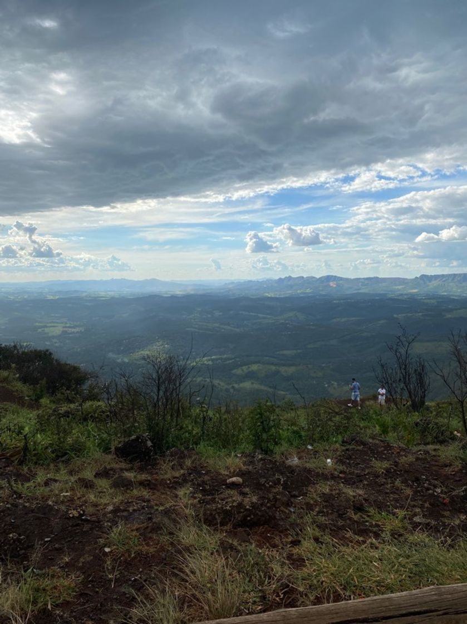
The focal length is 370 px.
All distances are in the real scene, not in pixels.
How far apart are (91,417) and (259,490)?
517 cm

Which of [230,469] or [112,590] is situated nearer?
[112,590]

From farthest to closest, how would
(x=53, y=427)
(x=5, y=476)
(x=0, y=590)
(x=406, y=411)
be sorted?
(x=406, y=411), (x=53, y=427), (x=5, y=476), (x=0, y=590)

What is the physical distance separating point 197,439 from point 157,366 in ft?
7.29

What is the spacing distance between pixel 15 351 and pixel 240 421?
19.6 meters

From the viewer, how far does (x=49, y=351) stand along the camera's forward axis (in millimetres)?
24016

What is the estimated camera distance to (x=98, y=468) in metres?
5.41

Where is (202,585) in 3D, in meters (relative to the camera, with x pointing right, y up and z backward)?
(-0.22, -1.96, -2.68)

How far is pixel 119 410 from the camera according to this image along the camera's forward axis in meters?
7.66

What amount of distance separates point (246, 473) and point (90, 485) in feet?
6.74

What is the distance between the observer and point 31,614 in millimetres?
2520

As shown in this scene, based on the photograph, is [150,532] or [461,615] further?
[150,532]

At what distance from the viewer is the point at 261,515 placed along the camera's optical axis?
3.92 metres

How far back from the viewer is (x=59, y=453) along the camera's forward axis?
606 cm

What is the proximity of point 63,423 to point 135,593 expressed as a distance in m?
5.08

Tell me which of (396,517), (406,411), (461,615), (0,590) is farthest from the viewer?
(406,411)

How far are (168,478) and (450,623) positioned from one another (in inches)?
152

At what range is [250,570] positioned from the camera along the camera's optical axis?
288 centimetres

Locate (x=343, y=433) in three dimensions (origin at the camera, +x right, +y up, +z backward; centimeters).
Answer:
(246, -273, -838)

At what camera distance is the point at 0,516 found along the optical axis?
3754 millimetres

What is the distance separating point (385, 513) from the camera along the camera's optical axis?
4.12m

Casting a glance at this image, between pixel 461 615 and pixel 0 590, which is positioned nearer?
pixel 461 615

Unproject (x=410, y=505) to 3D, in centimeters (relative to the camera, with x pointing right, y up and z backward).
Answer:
(212, -231, -447)
